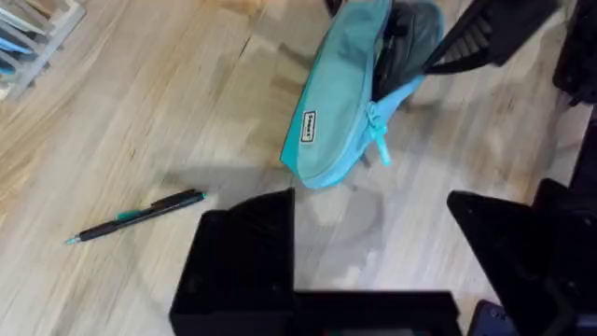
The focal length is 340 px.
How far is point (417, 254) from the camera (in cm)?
40.4
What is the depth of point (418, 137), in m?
0.419
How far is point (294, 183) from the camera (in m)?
0.391
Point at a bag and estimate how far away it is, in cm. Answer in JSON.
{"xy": [340, 103], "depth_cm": 33.1}
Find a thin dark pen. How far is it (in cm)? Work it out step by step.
Position in the image: (140, 217)
Endpoints: (67, 239), (203, 192)
Span in pixels = √((203 − 67)² + (239 − 192)²) = 144 px
Actual span ≈ 14.6 cm
Distance from the camera = focal length × actual span ÷ span in pixels = 340 × 14.6 ÷ 144 = 34.5 cm
